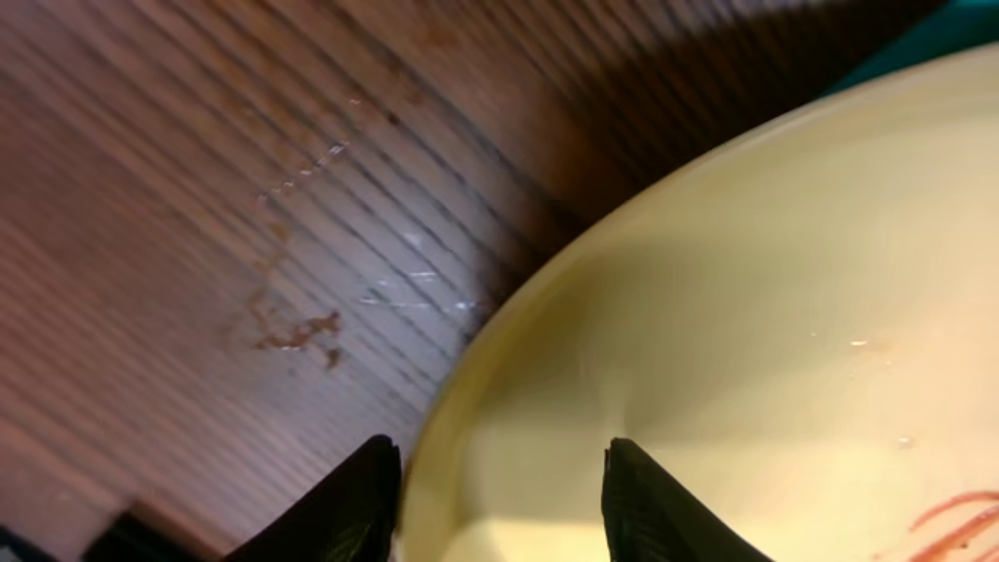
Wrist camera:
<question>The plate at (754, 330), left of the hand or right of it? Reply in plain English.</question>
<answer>For the plate, it's right.</answer>
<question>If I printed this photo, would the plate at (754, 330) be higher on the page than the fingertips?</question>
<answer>Yes.</answer>
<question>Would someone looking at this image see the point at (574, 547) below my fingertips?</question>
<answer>Yes.</answer>
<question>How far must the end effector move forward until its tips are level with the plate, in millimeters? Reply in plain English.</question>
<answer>15 millimetres in the pointing direction.</answer>
